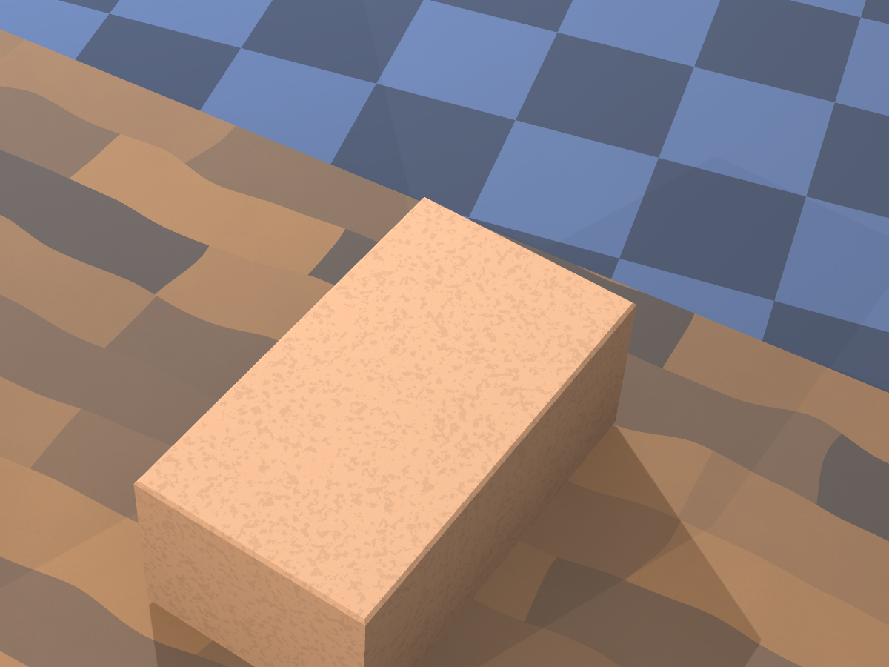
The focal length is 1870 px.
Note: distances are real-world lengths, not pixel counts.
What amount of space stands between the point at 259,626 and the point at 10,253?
0.146 m

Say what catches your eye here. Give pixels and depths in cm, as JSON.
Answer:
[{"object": "box", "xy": [385, 450], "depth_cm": 39.4}]

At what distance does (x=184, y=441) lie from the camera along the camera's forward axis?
39.3cm

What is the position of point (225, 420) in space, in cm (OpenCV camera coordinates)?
(-4.7, 1.9, 39.7)

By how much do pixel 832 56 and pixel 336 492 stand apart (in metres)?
0.249

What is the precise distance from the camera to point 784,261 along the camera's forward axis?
19.68 inches

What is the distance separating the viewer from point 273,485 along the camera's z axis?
386mm

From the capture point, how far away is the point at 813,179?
52.2 centimetres

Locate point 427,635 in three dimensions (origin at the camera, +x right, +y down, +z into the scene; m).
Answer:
(-0.004, 0.065, 0.405)

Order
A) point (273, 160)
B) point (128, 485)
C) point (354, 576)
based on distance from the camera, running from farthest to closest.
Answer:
1. point (273, 160)
2. point (128, 485)
3. point (354, 576)

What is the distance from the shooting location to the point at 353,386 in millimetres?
405

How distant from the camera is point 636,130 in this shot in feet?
1.745

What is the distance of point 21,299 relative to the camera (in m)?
0.476

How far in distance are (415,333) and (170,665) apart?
0.297 ft

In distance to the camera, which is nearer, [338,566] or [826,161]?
[338,566]

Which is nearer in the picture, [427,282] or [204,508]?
[204,508]

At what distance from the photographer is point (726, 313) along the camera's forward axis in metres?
0.486

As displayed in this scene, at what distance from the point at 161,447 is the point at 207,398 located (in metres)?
0.018
